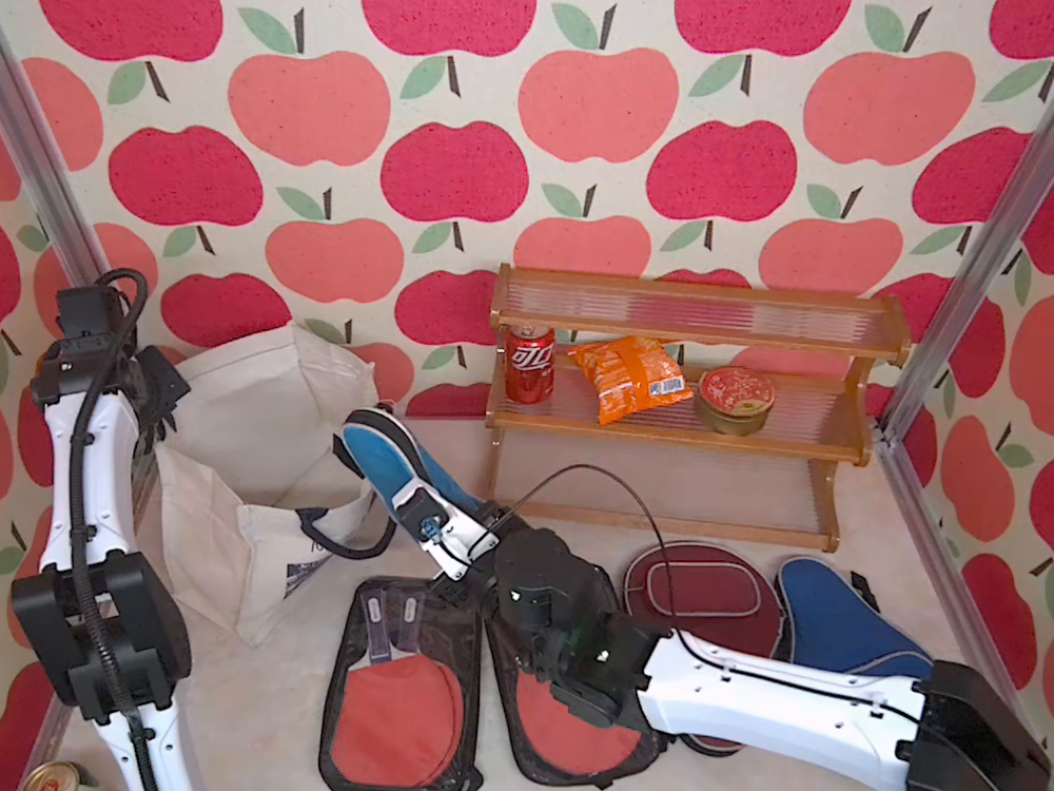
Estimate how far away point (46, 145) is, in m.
0.92
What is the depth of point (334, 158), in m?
0.96
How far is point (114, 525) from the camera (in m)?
0.59
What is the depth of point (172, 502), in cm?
90.7
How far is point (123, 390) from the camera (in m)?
0.69
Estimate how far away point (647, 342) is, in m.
1.04
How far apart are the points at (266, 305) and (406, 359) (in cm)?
21.7
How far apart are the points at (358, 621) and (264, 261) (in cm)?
50.9
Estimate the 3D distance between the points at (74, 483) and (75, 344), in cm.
19.1
